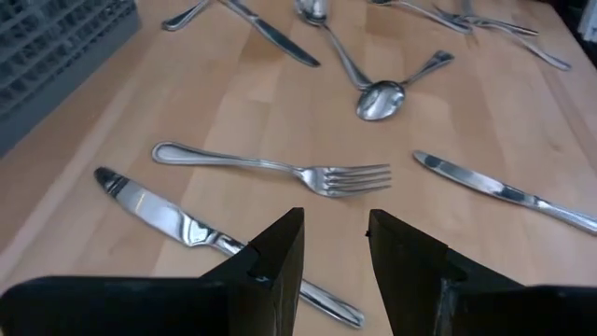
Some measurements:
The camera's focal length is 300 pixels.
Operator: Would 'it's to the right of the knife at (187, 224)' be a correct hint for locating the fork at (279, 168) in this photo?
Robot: yes
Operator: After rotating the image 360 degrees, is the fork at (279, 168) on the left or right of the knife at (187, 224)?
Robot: right
